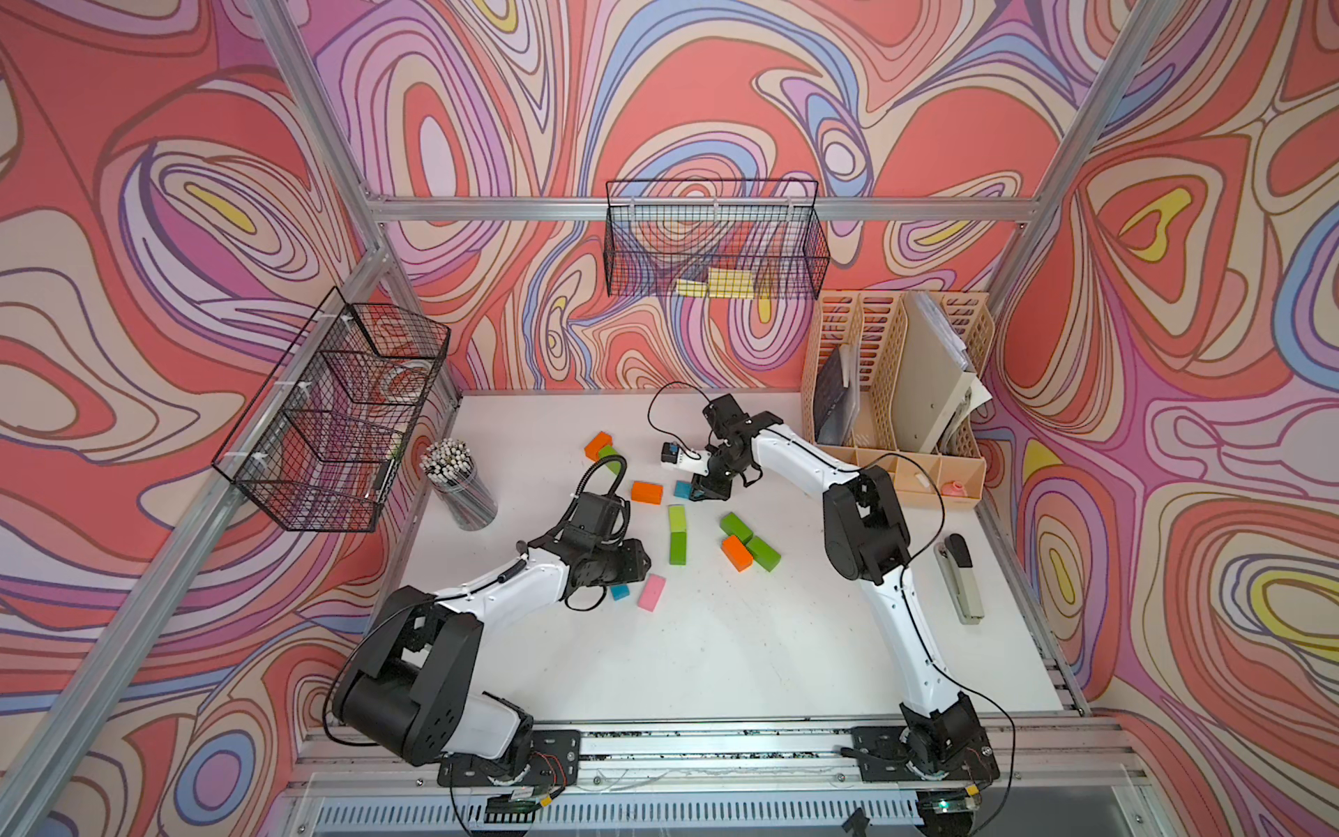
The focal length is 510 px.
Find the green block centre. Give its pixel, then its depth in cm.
(677, 543), 97.3 cm
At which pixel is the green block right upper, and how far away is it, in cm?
(731, 524), 98.8 cm
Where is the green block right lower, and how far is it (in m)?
(766, 556), 0.940 m
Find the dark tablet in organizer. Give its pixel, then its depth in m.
(836, 411), 1.063 m
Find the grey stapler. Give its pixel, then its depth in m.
(954, 555), 0.913 m
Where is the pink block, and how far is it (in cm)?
(653, 586), 92.1 cm
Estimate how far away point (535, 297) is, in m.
1.076
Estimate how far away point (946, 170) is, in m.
0.903
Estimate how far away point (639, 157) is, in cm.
87.1
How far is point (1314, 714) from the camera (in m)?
0.539
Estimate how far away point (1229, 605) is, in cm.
61.9
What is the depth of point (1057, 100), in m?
0.808
